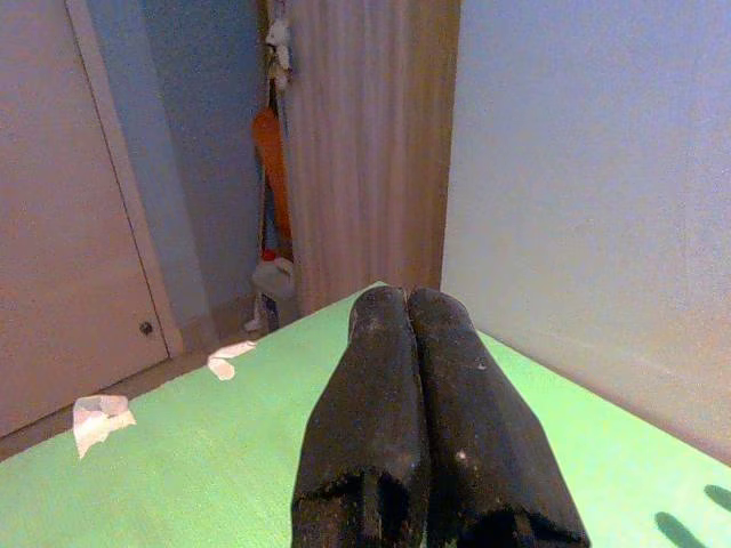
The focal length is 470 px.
What's the depth of the surface at (708, 247) in this frame?
a: 0.59 meters
b: 0.33 meters
Answer:
b
Need depth of the surface at (208, 385) from the camera.
a: 1.66 meters
b: 0.85 meters
c: 0.43 meters
d: 3.25 meters
Answer:
c
What distance separates the surface at (125, 206) from the surface at (708, 247)?
a: 2.06 meters
b: 4.26 meters
c: 1.00 meters
Answer:
c
What's the camera's distance to the surface at (565, 275)?
a: 0.42 meters
b: 0.12 meters
c: 0.22 meters
d: 0.78 meters
Answer:
a
Please report the distance between the lens and the surface at (639, 88).
a: 0.15 meters
b: 0.33 meters
Answer:
b
Find the depth of the surface at (125, 206).
a: 2.08 meters
b: 0.97 meters
Answer:
b
Is it more than 0.16 meters from the camera to the surface at (537, 122)?
a: Yes
b: No
Answer:
a
